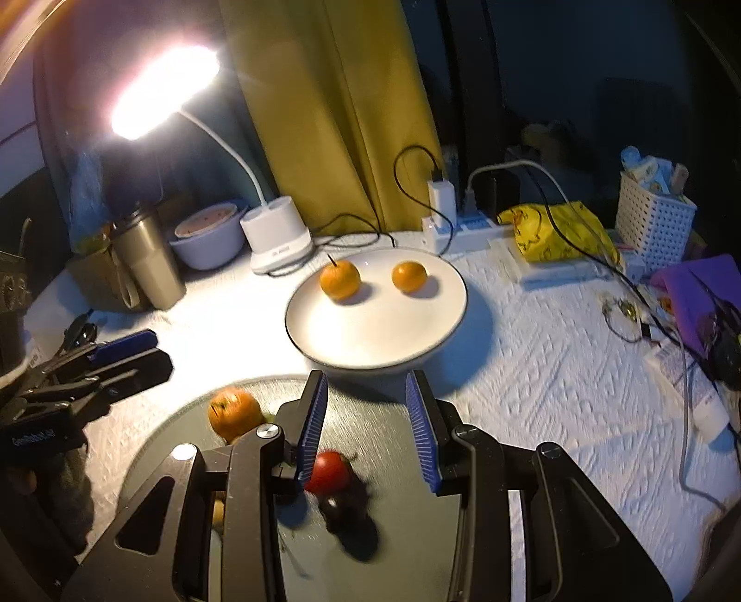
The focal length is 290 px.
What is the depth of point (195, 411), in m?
0.224
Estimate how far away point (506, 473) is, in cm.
5.9
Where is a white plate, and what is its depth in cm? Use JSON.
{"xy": [382, 327], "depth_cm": 27.2}
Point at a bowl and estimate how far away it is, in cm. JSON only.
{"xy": [212, 247], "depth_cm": 39.5}
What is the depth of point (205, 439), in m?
0.200
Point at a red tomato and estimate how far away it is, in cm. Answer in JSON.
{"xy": [330, 475], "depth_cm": 14.7}
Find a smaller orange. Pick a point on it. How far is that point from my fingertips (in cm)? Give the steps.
Where the fingertips would meet: at (369, 381), depth ≈ 12.9 cm
Smaller orange: at (410, 274), depth ≈ 28.6 cm
Forward = object depth - fingertip depth = 28.6 - 12.9 = 15.7 cm
Right of the fingertips ≈ 4.3 cm
Down from the fingertips ≈ -6.5 cm
Straight-line distance = sqrt(forward^2 + right^2 + down^2) = sqrt(15.7^2 + 4.3^2 + (-6.5)^2) = 17.5 cm
